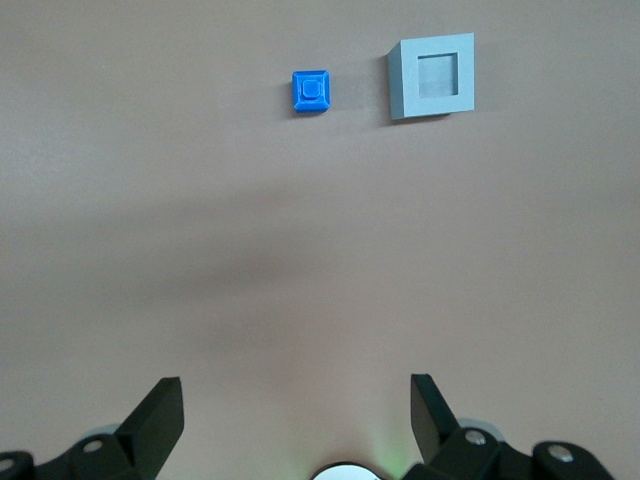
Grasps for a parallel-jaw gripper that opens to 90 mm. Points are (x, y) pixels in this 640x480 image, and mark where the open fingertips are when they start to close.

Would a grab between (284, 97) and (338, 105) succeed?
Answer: Yes

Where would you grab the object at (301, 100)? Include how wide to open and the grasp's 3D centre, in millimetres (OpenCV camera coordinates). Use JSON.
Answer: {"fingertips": [[286, 94], [336, 91]], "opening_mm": 66, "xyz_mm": [-17, -196, 508]}

